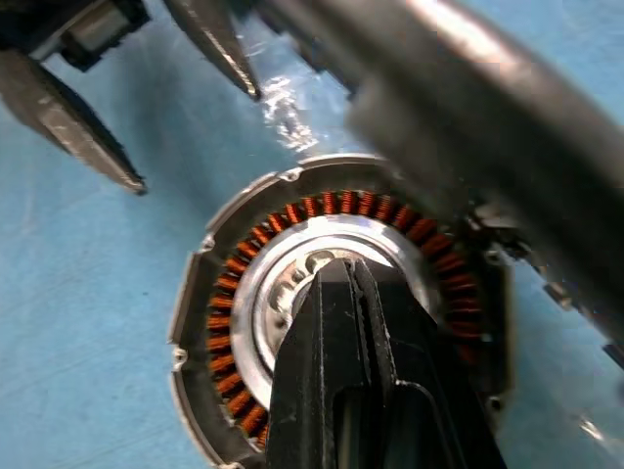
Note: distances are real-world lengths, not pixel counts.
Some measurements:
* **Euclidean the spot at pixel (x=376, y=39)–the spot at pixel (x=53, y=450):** 17 cm
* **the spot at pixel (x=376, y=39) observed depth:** 7 cm
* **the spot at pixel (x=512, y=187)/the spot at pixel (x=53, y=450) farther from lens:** the spot at pixel (x=53, y=450)
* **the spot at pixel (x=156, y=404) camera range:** 13 cm
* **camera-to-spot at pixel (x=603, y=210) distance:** 6 cm
